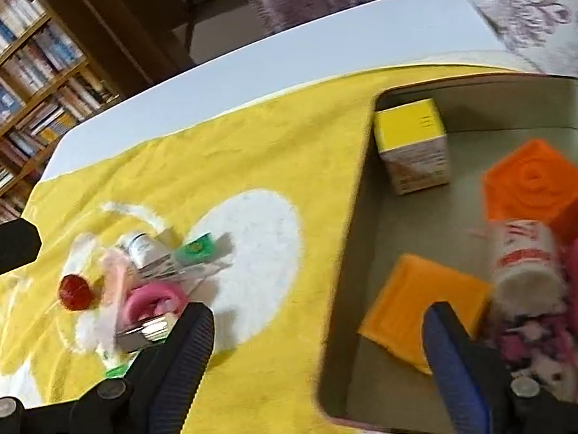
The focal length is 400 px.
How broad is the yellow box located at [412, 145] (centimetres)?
It measures about 4.9 centimetres.
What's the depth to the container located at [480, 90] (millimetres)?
The container located at [480, 90] sits about 282 millimetres away.
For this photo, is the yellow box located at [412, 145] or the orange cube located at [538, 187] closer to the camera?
It's the orange cube.
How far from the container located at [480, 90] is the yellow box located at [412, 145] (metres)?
Somewhere around 0.081 metres.
